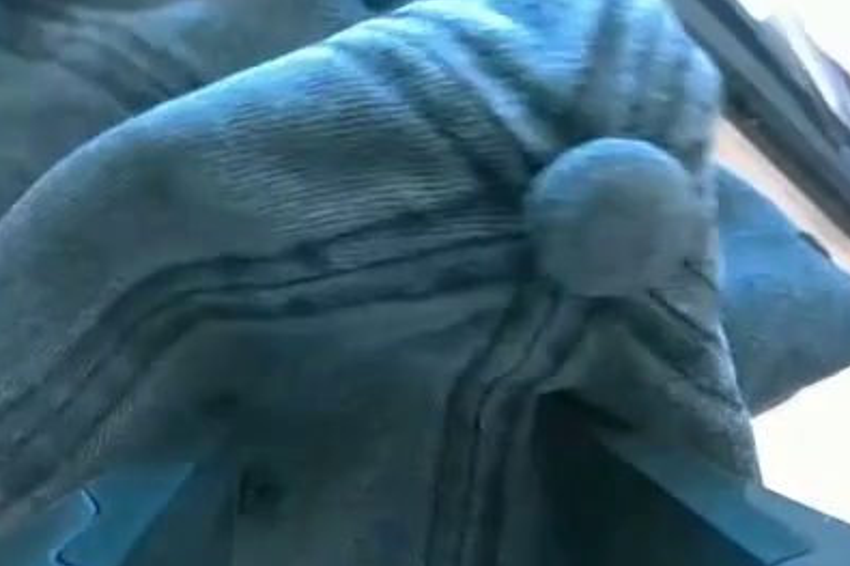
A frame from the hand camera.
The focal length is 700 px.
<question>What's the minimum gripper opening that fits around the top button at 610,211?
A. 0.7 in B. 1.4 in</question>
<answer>A.</answer>
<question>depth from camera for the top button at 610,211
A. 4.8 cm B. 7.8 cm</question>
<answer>B.</answer>
